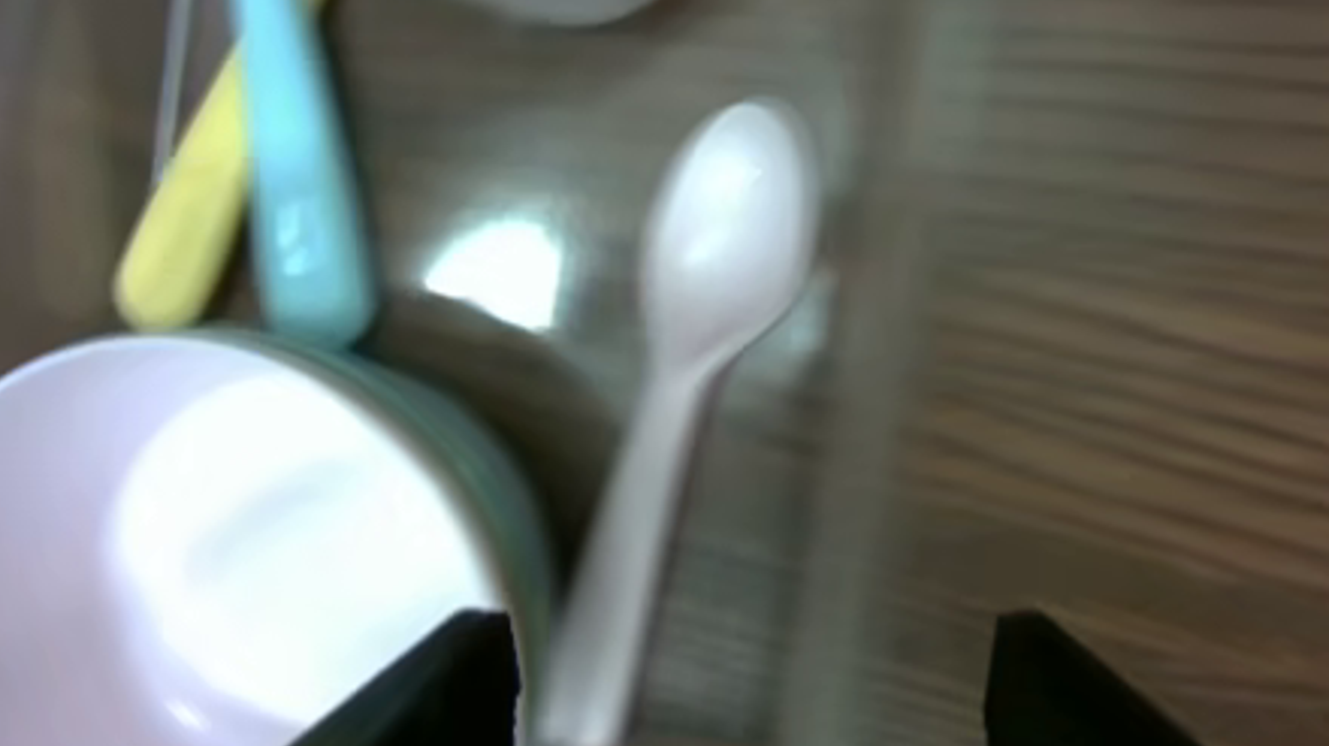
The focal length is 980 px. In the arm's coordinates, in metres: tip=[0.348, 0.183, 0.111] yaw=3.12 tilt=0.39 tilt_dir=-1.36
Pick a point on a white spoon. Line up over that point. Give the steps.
White spoon: pixel (732, 218)
Spot straight below the gripper: (790, 441)
Offset right in the image ≈ -0.013 m
Offset up in the image ≈ 0.049 m
Image right, in the arm's axes = (cos(yaw), sin(yaw)) = (cos(3.12), sin(3.12)) = (-1.000, 0.022)
Image up, in the arm's axes = (-sin(yaw), cos(yaw)) = (-0.022, -1.000)
Move = offset right × image right + offset up × image up = -0.013 × (-1.000, 0.022) + 0.049 × (-0.022, -1.000) = (0.012, -0.049) m
Goal = tip + move = (0.348, 0.183) + (0.012, -0.049) = (0.360, 0.134) m
Distance to move = √(0.012² + (-0.049)²) = 0.050 m
Lined up before moving (within 0.02 m)? 0.050 ≥ 0.02, so no
